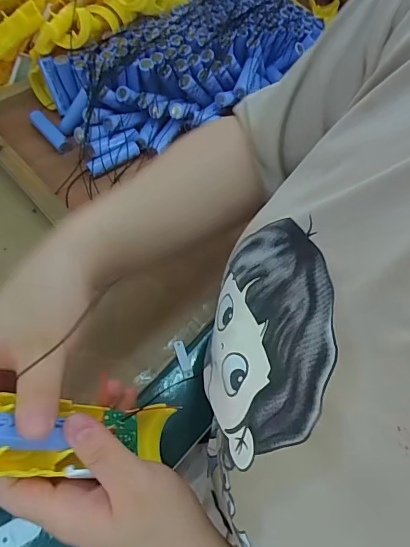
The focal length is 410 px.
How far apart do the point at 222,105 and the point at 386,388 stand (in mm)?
448

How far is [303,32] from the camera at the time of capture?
1.840 feet

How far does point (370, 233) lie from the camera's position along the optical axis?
0.182m

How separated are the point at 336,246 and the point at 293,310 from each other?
42 mm

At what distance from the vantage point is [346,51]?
0.811 feet

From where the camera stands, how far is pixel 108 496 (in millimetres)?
224

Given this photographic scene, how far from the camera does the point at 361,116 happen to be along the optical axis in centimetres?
21.8

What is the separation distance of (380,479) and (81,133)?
0.441 metres

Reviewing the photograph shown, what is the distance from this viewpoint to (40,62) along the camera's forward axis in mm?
496

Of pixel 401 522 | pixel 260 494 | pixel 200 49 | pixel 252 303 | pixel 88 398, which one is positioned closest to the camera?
pixel 401 522

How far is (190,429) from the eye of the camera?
385mm

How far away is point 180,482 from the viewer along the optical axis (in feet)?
0.815

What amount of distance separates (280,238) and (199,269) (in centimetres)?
22.3

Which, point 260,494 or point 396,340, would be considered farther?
point 260,494

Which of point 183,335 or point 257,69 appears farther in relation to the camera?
point 257,69

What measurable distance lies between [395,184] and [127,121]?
15.60 inches

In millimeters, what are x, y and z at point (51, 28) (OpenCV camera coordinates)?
(-178, -284, 477)

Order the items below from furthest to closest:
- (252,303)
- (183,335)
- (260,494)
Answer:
(183,335) > (252,303) > (260,494)

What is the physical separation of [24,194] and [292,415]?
1.288ft

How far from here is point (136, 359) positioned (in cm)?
40.3

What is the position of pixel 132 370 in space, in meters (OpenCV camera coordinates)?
(-0.070, 0.094, 0.398)

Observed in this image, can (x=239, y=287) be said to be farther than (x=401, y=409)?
Yes

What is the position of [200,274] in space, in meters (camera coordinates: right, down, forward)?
(-0.005, 0.001, 0.454)
